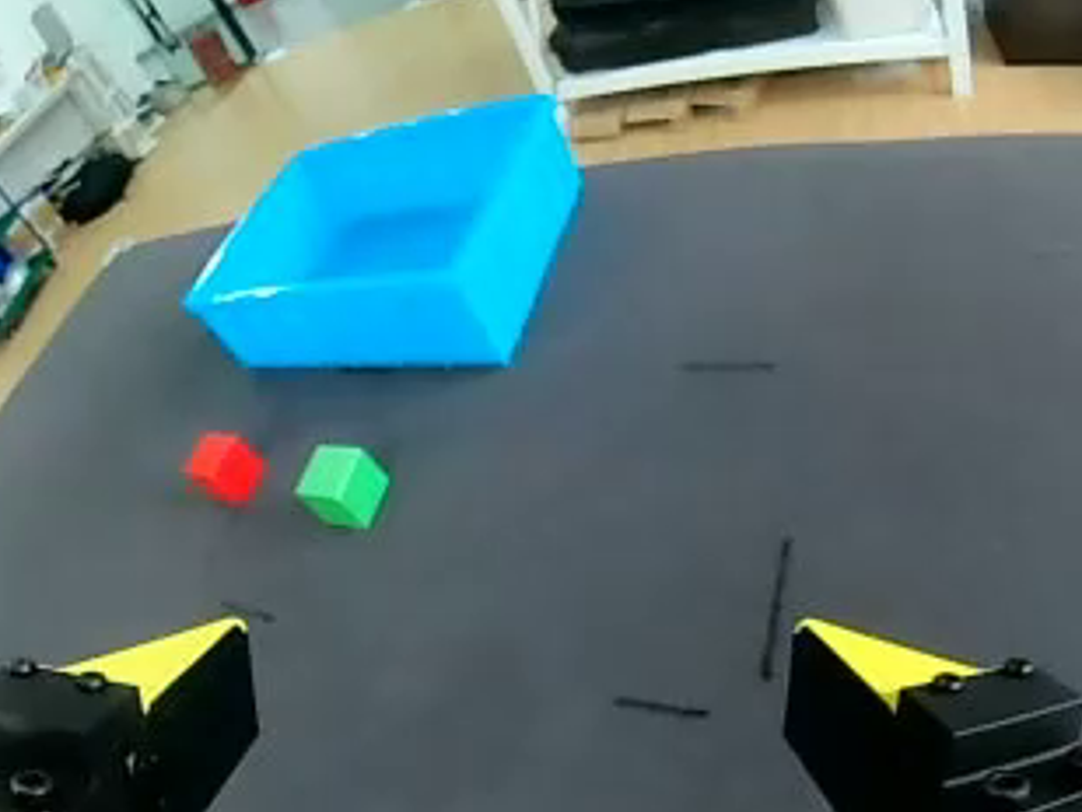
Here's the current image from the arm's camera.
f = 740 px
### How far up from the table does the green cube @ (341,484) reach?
around 2.9 cm

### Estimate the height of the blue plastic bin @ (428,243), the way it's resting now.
around 7.4 cm

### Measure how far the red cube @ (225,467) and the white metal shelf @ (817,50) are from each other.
around 171.1 cm

